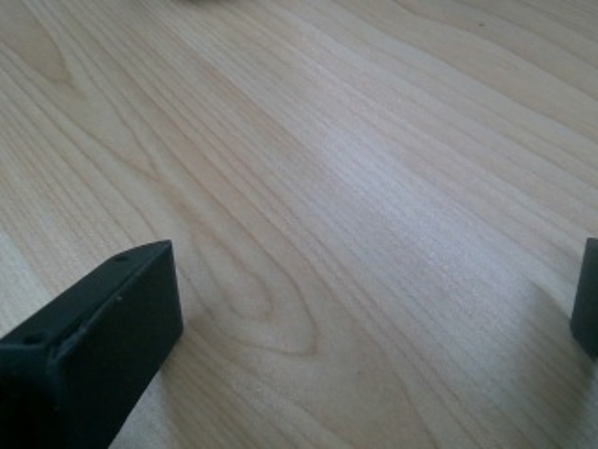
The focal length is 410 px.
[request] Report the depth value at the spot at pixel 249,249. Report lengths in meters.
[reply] ~0.142 m
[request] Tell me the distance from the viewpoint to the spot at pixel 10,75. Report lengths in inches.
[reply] ~7.5 in
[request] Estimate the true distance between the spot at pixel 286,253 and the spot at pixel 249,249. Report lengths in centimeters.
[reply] ~1.3 cm
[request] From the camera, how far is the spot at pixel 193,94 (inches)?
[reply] ~7.0 in
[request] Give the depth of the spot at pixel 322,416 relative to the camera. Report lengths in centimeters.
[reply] ~11.5 cm
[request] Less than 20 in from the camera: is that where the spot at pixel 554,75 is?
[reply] Yes
